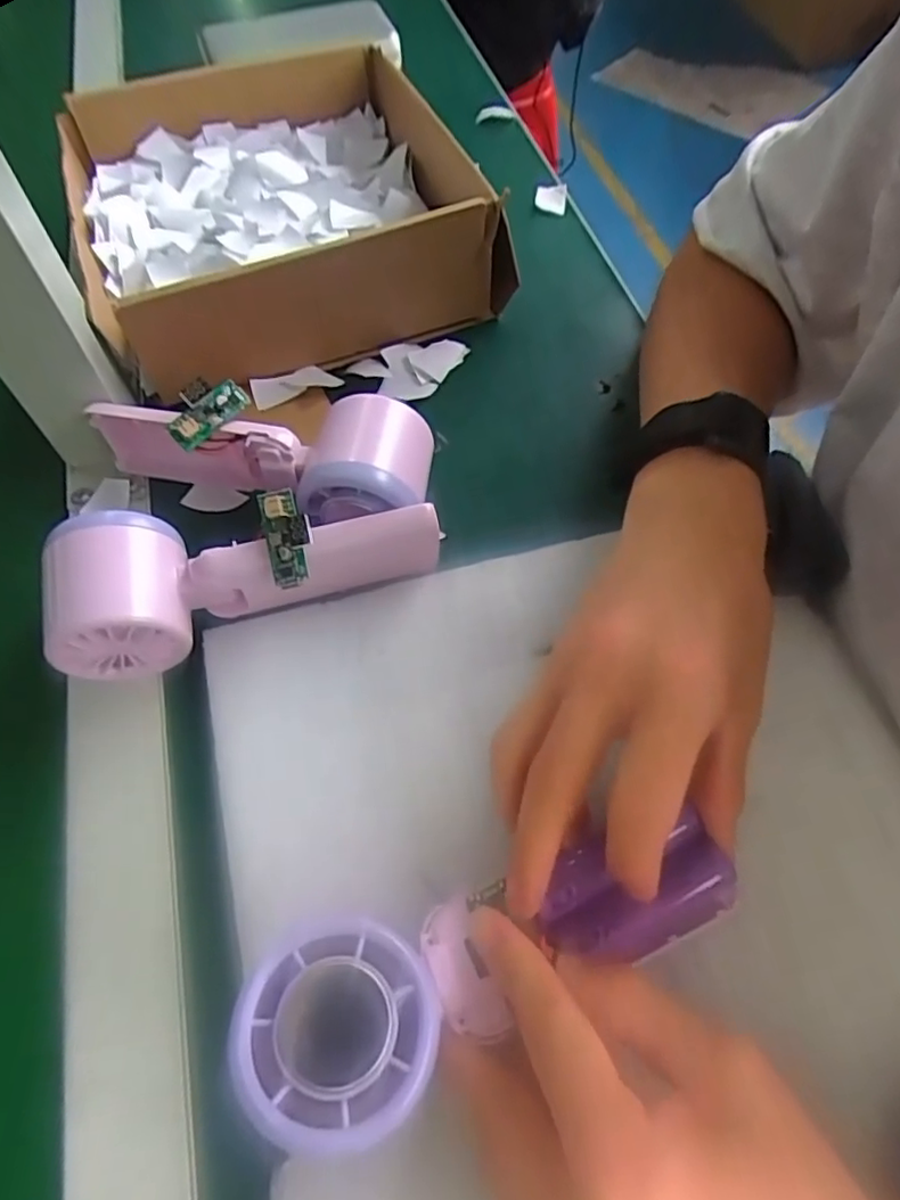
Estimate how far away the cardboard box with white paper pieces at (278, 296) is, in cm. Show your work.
Edges: (83, 284), (502, 200)
True span ≈ 26.0 cm
Span in pixels = √((502 - 83)² + (284 - 200)²) = 427 px
Focal length ≈ 680 px
Distance from the camera = focal length · true span / span in pixels = 680 · 26.0 / 427 = 41.4 cm
